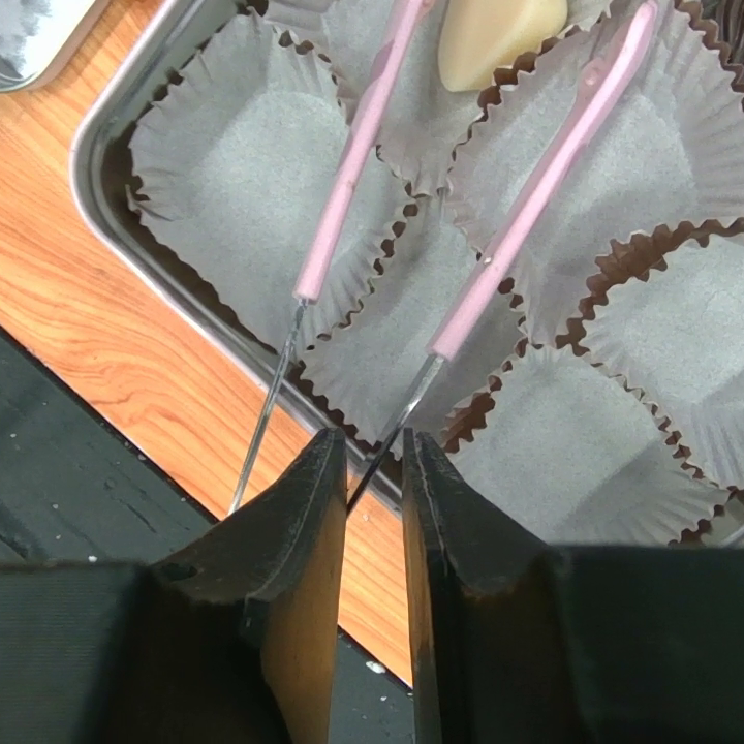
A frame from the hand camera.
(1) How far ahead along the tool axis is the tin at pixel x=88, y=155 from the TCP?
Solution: 0.059 m
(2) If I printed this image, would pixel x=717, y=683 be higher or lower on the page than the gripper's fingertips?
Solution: lower
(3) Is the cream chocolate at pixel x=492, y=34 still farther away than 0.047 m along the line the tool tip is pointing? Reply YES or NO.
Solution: YES
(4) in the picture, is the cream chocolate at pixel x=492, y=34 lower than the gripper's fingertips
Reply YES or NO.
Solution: NO
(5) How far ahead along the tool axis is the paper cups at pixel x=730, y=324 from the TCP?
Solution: 0.038 m
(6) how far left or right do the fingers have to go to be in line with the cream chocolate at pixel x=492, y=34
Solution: right by 0.029 m
